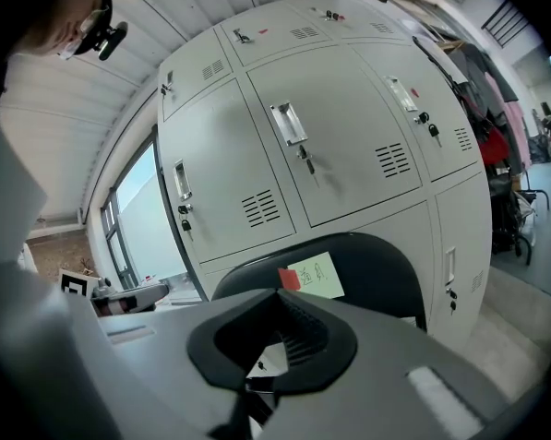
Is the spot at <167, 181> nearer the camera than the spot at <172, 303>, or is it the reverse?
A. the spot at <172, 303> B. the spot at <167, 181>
B
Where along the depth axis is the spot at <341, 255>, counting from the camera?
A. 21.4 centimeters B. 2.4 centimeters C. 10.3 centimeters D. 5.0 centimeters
A
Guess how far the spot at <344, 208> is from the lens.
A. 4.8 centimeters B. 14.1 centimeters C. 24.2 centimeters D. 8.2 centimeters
C
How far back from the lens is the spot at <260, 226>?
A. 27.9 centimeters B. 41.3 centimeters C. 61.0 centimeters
A
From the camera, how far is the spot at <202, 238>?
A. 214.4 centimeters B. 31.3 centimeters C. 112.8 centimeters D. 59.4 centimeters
B
